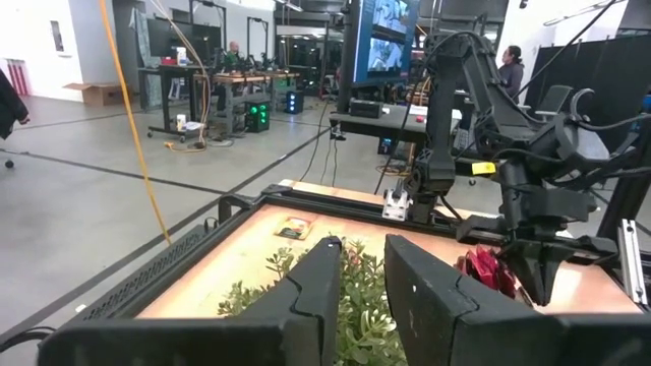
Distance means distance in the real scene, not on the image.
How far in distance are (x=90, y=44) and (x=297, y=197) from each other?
657.6 centimetres

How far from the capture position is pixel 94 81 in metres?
5.68

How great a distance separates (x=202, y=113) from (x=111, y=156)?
1.37m

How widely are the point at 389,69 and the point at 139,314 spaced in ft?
4.44

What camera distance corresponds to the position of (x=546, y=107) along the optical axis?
3.72 meters

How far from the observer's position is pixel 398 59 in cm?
154.6

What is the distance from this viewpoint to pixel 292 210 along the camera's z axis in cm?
77.6

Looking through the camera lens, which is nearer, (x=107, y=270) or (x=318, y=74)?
(x=107, y=270)

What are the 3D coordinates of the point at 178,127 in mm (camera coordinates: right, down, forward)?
(-1998, -783, 4379)

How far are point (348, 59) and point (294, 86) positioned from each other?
4858 millimetres

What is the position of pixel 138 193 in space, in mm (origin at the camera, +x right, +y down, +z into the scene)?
(-1626, 64, 2810)

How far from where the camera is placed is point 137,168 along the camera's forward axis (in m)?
3.35

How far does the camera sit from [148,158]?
364.0 cm

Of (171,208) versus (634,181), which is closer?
(634,181)

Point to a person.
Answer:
[513,62]

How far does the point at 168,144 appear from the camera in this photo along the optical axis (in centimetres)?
419.1

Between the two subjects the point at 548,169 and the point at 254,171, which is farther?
the point at 254,171

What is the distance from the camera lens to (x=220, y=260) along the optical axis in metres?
0.57
